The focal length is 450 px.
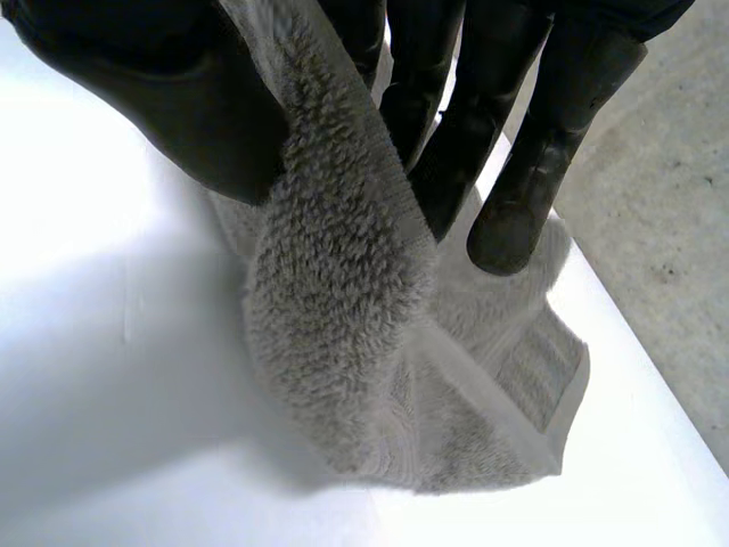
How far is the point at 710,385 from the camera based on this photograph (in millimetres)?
550

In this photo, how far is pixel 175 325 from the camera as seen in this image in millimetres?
167

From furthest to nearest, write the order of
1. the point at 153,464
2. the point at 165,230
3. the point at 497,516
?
1. the point at 497,516
2. the point at 165,230
3. the point at 153,464

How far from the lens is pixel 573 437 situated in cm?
33.2

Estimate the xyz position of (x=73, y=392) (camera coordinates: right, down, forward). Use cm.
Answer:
(-8.9, 3.8, 13.9)

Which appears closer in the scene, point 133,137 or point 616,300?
point 133,137

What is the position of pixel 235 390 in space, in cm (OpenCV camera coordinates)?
(-4.8, 4.6, 17.1)

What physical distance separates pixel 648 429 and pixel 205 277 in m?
0.47

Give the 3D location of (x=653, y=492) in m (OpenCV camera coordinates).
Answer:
(0.249, 0.190, 0.378)

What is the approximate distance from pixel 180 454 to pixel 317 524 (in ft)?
0.19

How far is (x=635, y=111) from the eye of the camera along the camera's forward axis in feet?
1.92

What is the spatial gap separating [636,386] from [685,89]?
36.9 centimetres

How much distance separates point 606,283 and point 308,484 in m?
0.58

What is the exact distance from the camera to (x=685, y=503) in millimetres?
412

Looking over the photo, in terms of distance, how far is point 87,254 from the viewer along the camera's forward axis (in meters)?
0.16

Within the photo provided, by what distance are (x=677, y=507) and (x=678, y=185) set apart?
1.235ft

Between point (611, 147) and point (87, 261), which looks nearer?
point (87, 261)

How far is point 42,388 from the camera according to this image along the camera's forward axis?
0.442 ft

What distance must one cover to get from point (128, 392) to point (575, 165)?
2.124 feet

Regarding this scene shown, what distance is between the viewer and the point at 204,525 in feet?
0.47

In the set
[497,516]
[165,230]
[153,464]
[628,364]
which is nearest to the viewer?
[153,464]

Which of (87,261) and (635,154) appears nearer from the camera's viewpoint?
(87,261)

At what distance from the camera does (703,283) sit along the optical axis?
54.9 centimetres
